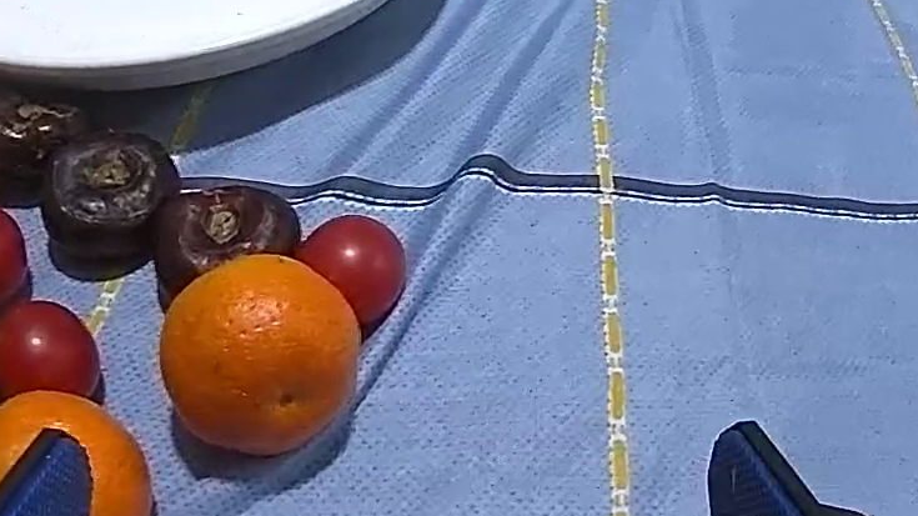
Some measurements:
> Does the orange seen at (257,355) fall inside the right half of the frame?
[A] no
[B] yes
A
> Which image half, left or right, should the arm drop a lid in so it shares a side with the part of the blue checked cloth seen at (687,146)?
[A] right
[B] left
A
> Pushing the blue checked cloth seen at (687,146) from its left side in the image, would it travel toward the middle or the edge of the photo?
[A] the edge
[B] the middle
A
